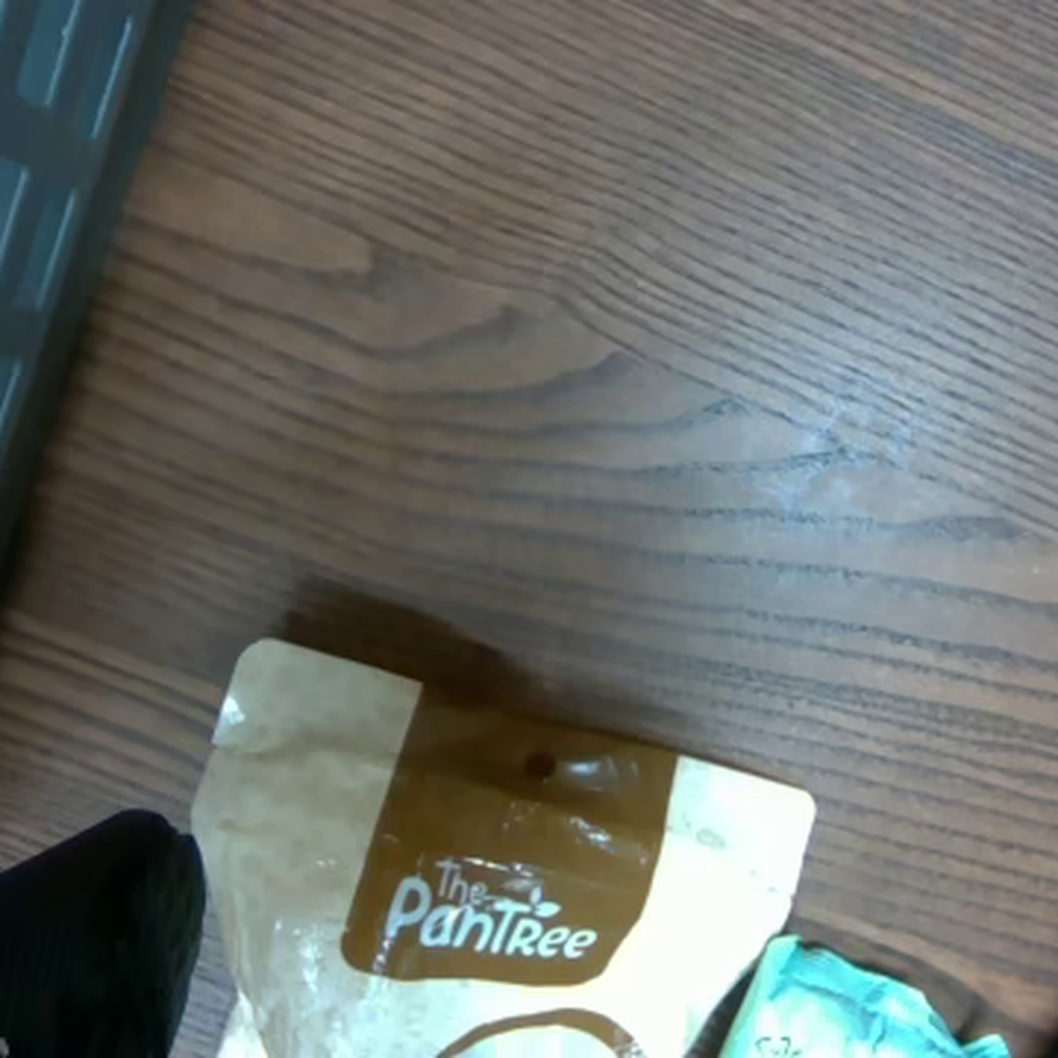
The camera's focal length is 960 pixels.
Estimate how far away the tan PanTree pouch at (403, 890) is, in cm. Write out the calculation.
Real span ~ 14.1 cm
Edges: (199, 833), (734, 982)
Apparent span = sqrt((734 - 199)**2 + (982 - 833)**2) = 555 px
Distance = focal length * real span / apparent span = 960 * 14.1 / 555 = 24.4 cm
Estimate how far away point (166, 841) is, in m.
0.09
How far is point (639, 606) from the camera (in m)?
0.26
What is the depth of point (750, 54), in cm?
24.4
